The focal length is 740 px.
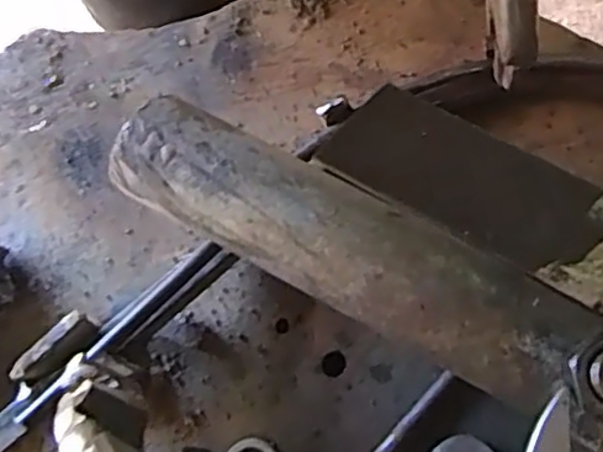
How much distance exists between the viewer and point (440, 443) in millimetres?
228

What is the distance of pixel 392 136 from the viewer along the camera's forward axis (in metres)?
0.154

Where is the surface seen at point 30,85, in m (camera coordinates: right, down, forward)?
(-0.100, -0.054, 0.289)

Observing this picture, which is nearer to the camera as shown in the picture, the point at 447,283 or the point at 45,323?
the point at 447,283

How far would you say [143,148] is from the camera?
21.6 centimetres

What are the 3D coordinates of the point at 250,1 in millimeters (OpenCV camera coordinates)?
(-19, -86, 280)

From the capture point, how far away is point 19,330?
0.878 feet

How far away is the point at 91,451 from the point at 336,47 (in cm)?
16.5

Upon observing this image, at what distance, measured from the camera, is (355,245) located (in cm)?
19.7

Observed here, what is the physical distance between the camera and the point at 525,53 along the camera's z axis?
0.203 m

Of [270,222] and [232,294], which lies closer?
[270,222]

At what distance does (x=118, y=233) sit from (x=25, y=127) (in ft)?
0.186

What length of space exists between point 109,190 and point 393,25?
0.118 m

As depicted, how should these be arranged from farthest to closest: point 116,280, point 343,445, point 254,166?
point 116,280, point 343,445, point 254,166

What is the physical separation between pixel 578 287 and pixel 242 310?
5.45 inches

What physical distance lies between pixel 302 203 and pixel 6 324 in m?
0.122

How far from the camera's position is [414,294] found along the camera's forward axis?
0.191 metres

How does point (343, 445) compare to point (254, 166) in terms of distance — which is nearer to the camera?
point (254, 166)

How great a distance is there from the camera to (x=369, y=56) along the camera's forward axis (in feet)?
0.874

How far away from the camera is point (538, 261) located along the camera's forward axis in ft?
0.454

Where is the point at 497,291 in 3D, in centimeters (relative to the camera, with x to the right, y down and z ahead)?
(5.0, 1.7, 18.8)

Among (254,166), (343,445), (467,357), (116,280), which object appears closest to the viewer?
(467,357)

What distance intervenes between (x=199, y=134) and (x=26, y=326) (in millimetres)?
98
